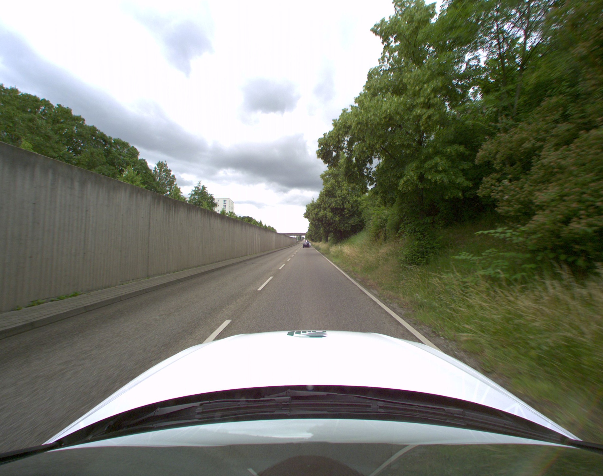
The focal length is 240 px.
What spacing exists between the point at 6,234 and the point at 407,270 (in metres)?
10.1

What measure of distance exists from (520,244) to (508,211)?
0.76m

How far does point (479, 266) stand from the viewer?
196 inches

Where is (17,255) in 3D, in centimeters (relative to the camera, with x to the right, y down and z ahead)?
(-583, 35, 495)

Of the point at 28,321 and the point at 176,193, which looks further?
the point at 176,193

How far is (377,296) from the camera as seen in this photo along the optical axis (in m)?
6.54

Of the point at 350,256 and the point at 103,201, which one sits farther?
the point at 350,256

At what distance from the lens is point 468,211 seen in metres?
9.61

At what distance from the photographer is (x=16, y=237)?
16.2 feet

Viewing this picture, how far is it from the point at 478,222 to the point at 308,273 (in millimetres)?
7134

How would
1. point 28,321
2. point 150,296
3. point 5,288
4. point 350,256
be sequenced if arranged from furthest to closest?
1. point 350,256
2. point 150,296
3. point 5,288
4. point 28,321

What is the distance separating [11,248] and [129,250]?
329 cm

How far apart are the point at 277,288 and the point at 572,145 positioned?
23.6 ft

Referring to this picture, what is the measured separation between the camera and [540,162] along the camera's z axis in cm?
386

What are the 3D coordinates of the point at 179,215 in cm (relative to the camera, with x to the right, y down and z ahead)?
(-574, -102, 1127)

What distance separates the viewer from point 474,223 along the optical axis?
9.31m

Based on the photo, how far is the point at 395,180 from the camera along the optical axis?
24.9 feet

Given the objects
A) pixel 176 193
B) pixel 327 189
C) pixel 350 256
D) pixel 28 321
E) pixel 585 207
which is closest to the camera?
pixel 585 207

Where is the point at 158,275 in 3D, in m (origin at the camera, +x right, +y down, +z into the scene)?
(-5.79, 1.50, 9.71)

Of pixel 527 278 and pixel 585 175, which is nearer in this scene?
pixel 585 175

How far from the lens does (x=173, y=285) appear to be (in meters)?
8.66

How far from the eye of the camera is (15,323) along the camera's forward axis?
13.9ft

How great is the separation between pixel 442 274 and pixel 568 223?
126 inches
